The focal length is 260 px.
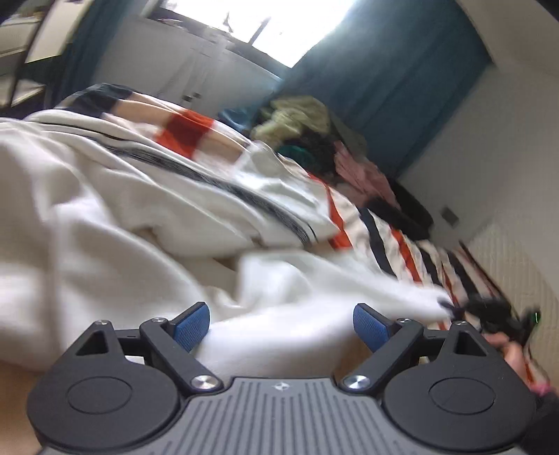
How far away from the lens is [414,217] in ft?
6.111

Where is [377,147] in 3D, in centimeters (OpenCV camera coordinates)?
(79.8, -79.4, 197.0)

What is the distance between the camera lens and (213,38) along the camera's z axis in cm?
122.3

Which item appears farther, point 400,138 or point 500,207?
point 400,138

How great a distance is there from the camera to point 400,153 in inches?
80.21

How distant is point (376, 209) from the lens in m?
1.437

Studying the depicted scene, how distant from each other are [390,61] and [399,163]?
937 millimetres

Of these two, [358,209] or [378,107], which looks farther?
[378,107]

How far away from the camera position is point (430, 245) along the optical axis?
104.6 cm

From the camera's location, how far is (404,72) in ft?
5.005

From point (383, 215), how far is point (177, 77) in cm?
156.9

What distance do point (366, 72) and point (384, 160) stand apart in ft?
2.652

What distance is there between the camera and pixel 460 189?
1645 mm

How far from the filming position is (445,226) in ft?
5.550

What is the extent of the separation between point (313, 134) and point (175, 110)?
108.3 cm

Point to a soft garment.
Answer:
(115,196)

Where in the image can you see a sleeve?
[349, 280]

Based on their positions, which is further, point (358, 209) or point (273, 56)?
point (273, 56)

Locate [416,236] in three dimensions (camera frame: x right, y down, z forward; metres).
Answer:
(0.931, -0.038, 1.621)
